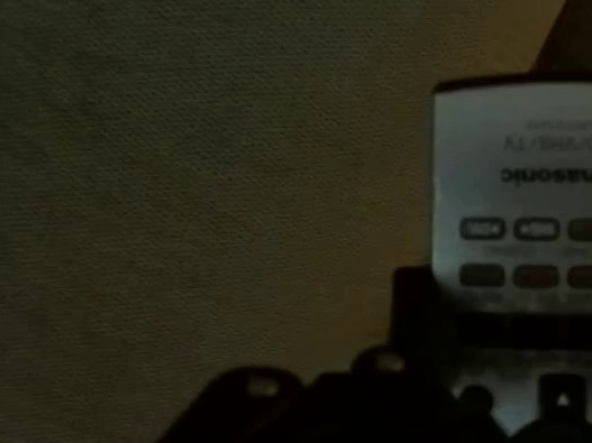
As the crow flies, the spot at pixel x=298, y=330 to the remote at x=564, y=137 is 31.2 cm.
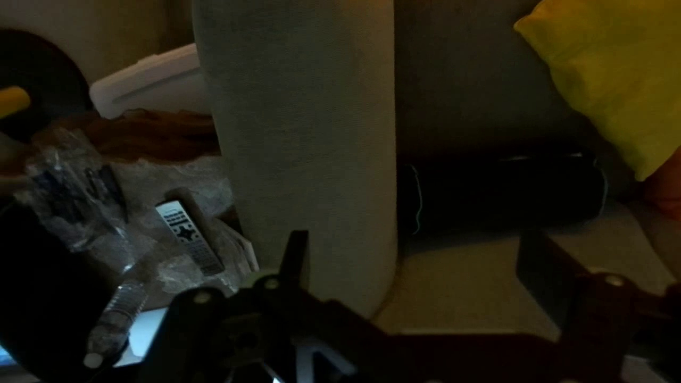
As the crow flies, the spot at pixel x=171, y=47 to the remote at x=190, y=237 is 65.8 cm.
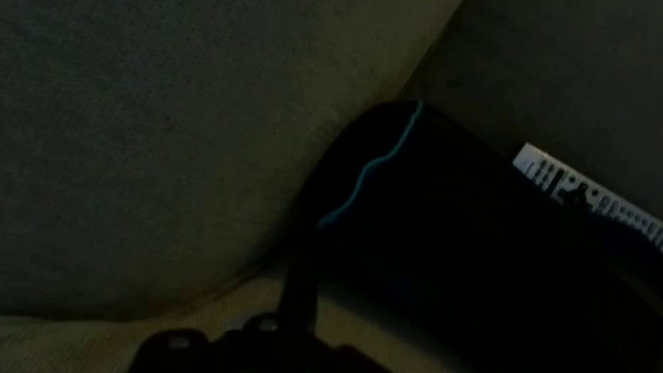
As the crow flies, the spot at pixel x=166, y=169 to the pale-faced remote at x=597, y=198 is 40.7 cm.
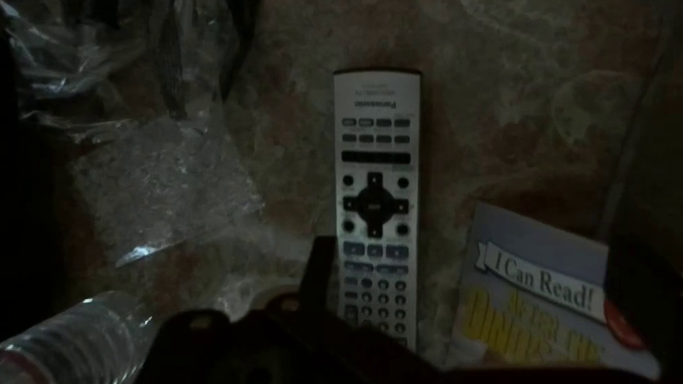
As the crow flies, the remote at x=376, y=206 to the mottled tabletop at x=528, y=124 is 9.7 cm.
